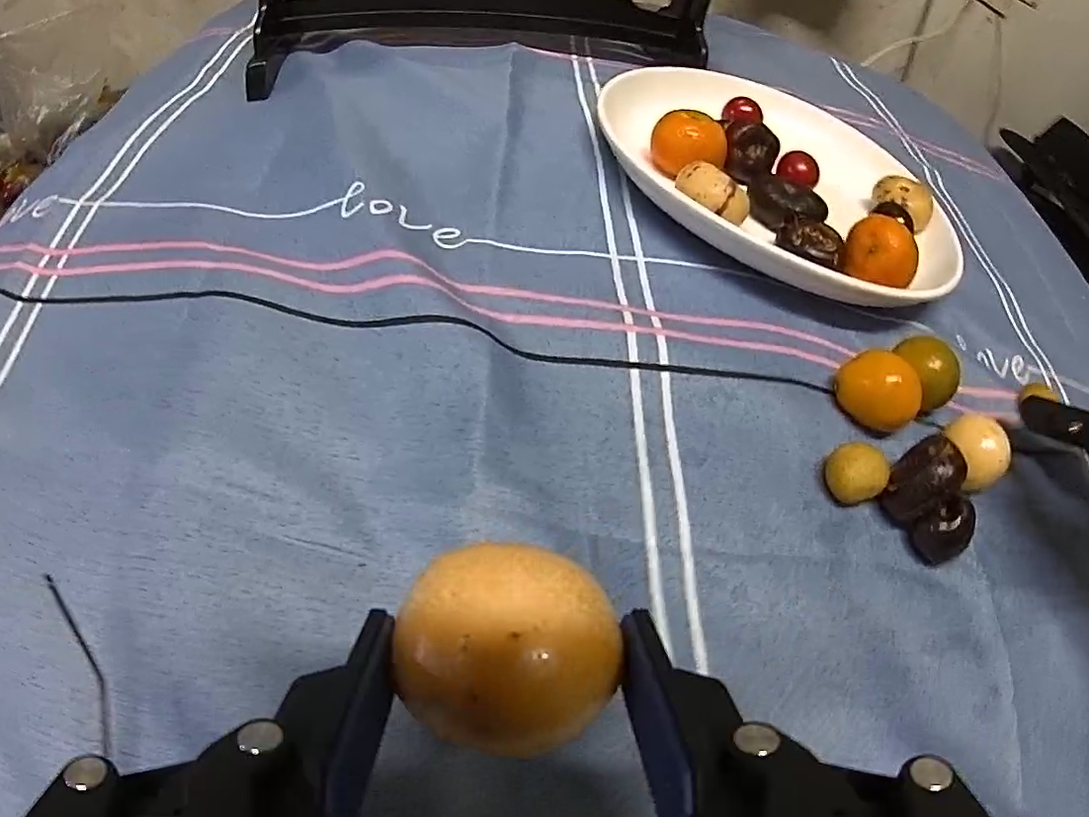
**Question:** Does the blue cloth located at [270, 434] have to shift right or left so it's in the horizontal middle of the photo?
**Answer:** Right

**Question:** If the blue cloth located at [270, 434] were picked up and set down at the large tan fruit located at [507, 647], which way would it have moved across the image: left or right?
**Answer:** Right

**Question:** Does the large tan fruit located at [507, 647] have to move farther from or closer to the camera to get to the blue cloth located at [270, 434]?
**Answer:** Farther

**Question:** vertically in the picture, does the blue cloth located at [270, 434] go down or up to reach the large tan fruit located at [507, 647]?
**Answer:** Down

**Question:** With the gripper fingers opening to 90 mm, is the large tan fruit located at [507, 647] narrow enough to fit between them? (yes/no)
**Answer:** Yes

